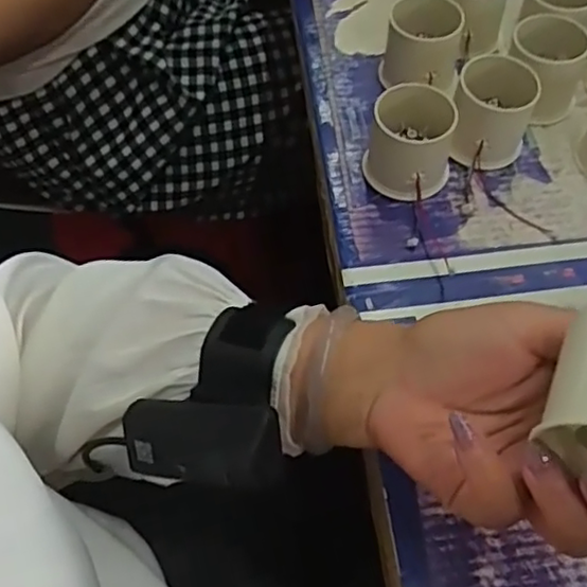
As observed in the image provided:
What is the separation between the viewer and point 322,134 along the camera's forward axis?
47.9 cm

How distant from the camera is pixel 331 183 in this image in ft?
1.484

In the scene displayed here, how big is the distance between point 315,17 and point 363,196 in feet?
0.621

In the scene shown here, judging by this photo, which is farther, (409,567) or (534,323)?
(409,567)

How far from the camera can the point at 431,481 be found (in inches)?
10.59

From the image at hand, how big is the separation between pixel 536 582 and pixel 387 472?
0.088m

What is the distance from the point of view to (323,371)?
11.61 inches

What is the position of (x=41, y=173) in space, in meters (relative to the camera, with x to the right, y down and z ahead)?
(-0.247, -0.118, 0.675)

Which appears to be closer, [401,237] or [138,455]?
[138,455]

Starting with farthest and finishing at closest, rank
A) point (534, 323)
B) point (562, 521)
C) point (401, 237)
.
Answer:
point (401, 237), point (534, 323), point (562, 521)

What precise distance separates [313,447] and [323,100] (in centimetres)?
28.5

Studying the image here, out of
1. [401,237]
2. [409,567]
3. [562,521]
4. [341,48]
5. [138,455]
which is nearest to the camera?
[562,521]

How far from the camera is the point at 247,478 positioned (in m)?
0.270

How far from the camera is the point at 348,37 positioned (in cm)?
52.6

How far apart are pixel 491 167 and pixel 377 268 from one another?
112 mm

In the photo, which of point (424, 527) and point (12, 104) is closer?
point (424, 527)

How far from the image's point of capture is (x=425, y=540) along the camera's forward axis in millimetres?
325

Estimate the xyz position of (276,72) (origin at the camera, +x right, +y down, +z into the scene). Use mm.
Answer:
(-17, -218, 675)

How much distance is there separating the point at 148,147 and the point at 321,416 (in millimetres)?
437

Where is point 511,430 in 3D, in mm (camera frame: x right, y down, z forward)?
(88, 56, 265)

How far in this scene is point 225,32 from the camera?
0.669 metres

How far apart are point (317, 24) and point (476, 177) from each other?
0.197m

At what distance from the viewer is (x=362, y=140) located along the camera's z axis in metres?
0.466
